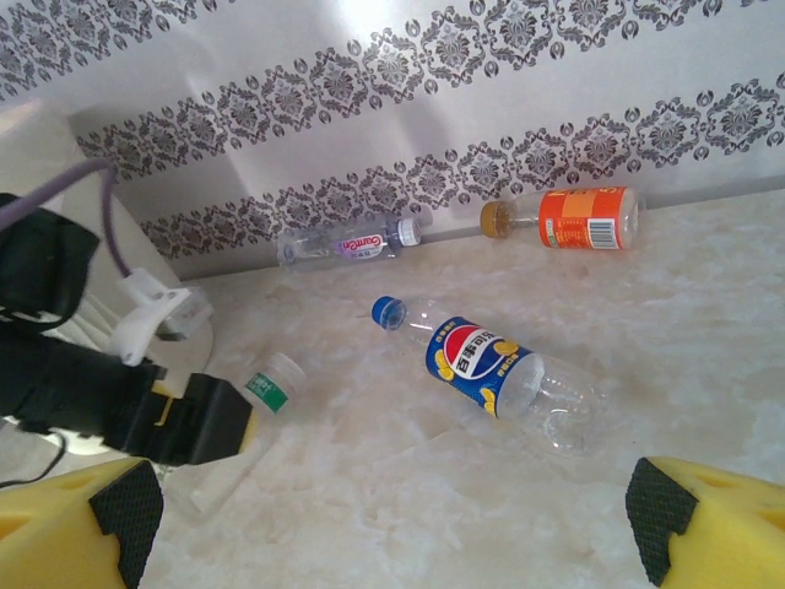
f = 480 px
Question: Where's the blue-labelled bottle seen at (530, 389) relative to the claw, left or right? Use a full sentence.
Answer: Relative to the end effector, the blue-labelled bottle seen at (530, 389) falls on the right.

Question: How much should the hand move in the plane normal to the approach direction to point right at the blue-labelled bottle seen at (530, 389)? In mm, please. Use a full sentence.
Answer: In the gripper frame, pointing the fingers straight at the blue-labelled bottle seen at (530, 389) calls for a shift of 101 millimeters right and 140 millimeters down.

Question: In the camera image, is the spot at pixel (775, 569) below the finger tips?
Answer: Yes.

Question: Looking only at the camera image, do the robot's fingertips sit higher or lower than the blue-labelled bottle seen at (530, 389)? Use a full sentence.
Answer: The robot's fingertips are lower in the camera image.

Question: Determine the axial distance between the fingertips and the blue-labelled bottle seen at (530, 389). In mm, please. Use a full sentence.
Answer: The fingertips would draw even with the blue-labelled bottle seen at (530, 389) after a forward move of 220 millimeters.

